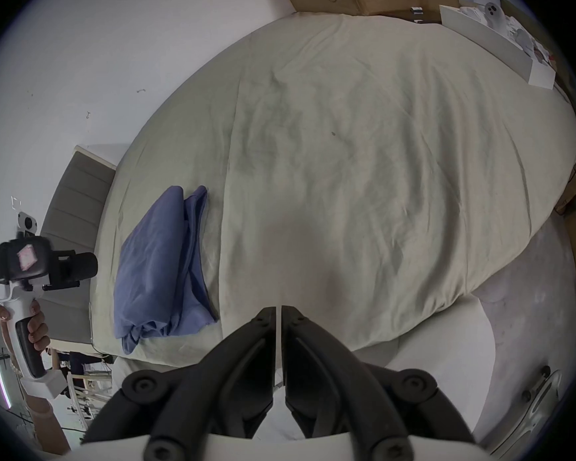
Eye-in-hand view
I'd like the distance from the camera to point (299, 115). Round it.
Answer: Point (299, 115) sits 8 inches from the camera.
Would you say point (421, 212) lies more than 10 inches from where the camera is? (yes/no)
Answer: no
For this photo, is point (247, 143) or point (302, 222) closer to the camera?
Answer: Looking at point (247, 143) and point (302, 222), what sits nearer the lens is point (302, 222).
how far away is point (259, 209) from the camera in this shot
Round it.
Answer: The range from the camera to point (259, 209) is 7 inches.
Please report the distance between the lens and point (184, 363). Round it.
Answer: The distance from the camera to point (184, 363) is 7 inches.
